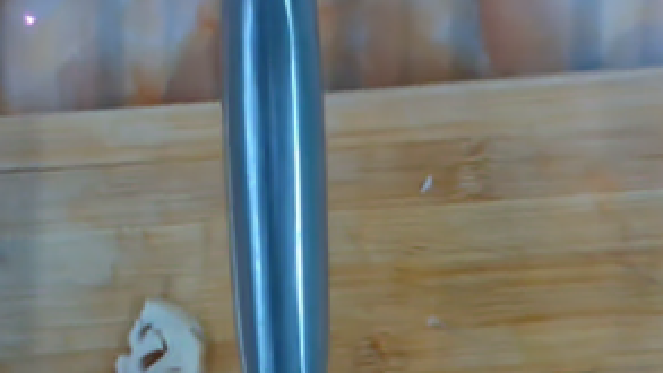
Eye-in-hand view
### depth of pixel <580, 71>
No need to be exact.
Estimated at 35 cm.

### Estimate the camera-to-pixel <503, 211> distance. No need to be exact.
33 cm from the camera.

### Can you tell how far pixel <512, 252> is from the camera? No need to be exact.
I'd estimate 33 cm.

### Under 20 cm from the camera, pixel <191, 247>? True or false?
false

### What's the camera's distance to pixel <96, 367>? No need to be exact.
Roughly 33 cm from the viewpoint.

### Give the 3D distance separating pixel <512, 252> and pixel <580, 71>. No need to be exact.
It's about 7 cm.

